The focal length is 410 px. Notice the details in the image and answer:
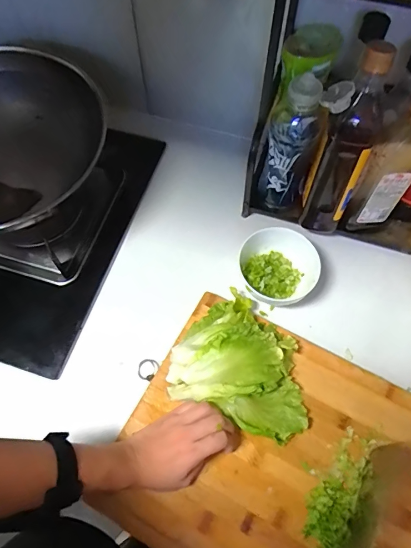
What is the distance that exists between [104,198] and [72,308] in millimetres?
183

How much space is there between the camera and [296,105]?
0.492m

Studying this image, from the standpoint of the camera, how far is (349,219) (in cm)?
60.9

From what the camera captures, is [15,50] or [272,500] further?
[15,50]

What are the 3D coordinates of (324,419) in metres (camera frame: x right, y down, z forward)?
(0.151, 0.184, 0.516)

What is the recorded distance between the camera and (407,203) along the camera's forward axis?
59.7 centimetres

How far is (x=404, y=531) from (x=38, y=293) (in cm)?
56.1

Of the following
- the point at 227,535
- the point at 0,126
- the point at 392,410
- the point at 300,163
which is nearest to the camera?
the point at 227,535

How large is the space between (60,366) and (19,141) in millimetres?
423

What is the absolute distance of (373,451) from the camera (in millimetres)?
494

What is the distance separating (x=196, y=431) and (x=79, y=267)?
1.005ft

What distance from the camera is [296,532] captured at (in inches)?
18.19

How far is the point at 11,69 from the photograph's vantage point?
2.004 feet

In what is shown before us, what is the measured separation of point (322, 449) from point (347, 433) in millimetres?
38

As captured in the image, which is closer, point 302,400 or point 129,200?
point 302,400

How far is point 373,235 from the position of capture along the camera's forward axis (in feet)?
2.079

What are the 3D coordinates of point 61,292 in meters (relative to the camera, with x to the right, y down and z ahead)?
(-0.217, 0.028, 0.613)

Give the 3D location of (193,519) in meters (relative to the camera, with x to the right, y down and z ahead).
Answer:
(-0.014, 0.284, 0.472)

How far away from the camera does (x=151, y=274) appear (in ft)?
2.316

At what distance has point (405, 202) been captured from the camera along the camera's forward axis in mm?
597

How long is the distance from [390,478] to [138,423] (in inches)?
12.24

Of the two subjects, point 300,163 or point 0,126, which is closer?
point 300,163

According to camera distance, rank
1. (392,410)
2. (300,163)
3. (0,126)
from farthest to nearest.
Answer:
(0,126), (300,163), (392,410)
